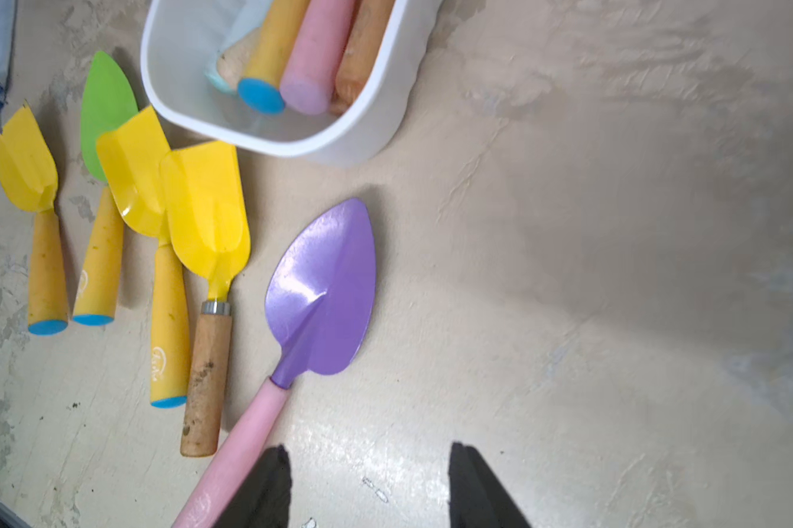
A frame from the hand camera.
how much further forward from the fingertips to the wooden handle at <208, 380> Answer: 5.0in
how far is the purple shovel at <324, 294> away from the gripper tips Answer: 6.2in
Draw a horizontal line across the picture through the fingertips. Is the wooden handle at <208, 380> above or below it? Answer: above
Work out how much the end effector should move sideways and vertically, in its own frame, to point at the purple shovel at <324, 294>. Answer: left by 1.1in and down by 1.9in
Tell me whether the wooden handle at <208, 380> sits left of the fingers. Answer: yes
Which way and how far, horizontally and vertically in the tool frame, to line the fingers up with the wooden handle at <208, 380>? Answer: left by 4.0in and down by 3.8in
